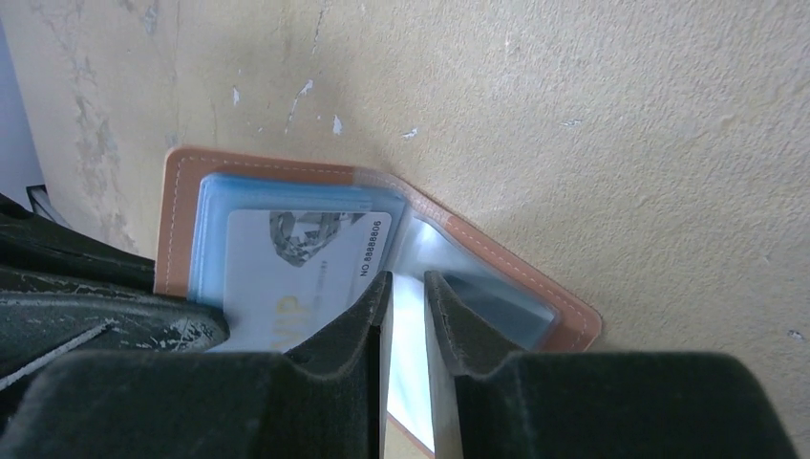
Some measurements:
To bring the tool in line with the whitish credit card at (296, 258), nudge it left.
